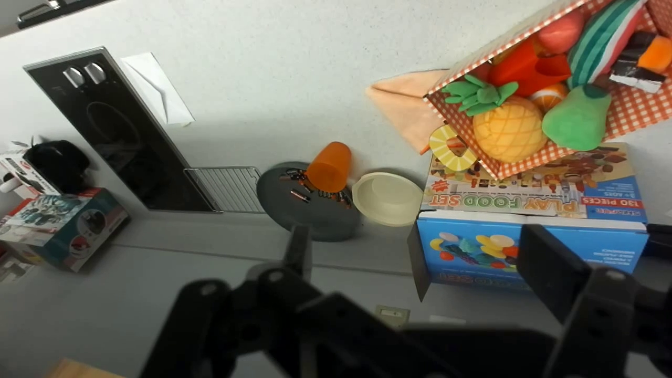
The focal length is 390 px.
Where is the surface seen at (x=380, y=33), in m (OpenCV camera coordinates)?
(0.066, -0.236, 0.581)

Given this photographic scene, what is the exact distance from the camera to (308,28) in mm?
614

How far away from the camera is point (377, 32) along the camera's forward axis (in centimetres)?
58.1

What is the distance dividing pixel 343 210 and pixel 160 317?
548mm

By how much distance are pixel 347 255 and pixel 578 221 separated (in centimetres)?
52.3

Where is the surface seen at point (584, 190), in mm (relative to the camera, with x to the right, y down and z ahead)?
(340, 2, 529)

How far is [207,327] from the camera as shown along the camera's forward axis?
9.3cm

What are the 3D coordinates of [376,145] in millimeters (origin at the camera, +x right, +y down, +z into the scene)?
(76, -86, 745)

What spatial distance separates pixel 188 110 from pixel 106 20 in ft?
0.71

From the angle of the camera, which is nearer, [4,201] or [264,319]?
[264,319]

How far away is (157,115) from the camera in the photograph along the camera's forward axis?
890 millimetres

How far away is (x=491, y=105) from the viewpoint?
19.53 inches

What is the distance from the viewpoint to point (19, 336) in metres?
1.10

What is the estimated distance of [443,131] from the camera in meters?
0.55

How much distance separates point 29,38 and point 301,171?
663mm

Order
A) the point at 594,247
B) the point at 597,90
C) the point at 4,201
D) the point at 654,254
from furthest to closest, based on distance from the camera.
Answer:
the point at 4,201
the point at 654,254
the point at 594,247
the point at 597,90

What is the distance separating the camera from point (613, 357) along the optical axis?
0.08 metres

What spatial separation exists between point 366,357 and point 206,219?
1163 millimetres

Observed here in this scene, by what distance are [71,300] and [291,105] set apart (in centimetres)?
94.0

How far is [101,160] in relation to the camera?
1.12 m

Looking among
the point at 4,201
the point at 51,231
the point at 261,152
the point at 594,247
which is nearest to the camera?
the point at 594,247

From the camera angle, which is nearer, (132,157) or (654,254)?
(654,254)

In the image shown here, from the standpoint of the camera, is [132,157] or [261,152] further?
[132,157]
